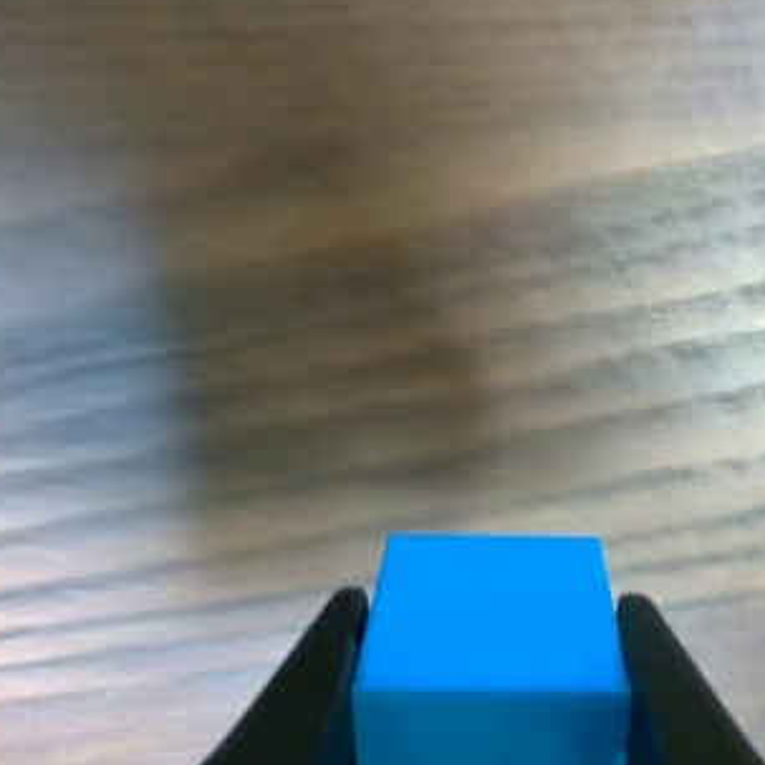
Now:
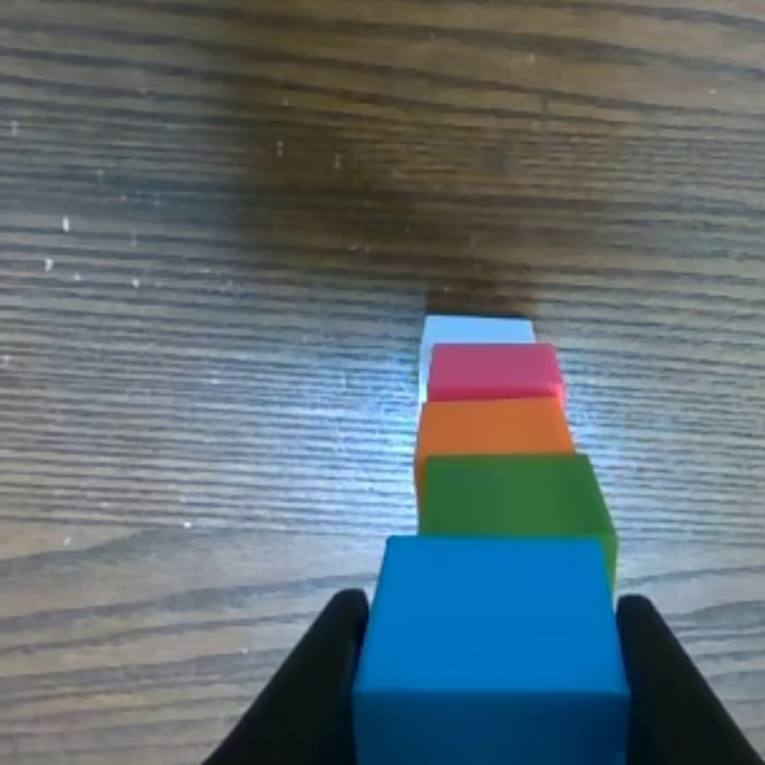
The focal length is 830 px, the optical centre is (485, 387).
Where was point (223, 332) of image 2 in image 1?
out of view
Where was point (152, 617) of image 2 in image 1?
out of view
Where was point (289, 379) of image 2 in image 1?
out of view
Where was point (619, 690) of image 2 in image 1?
on the gripper
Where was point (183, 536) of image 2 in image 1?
out of view
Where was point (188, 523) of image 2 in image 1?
out of view
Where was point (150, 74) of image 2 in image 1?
out of view
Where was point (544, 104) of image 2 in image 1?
out of view
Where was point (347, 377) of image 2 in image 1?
out of view
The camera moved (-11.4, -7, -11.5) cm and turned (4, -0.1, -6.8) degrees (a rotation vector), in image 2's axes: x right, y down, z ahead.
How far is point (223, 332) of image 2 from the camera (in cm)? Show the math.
Same point in image 1: out of view, so can't triangulate
Depth by eye ~ 20.2 cm
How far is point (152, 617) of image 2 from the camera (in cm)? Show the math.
Same point in image 1: out of view, so can't triangulate
Depth by eye ~ 22.7 cm
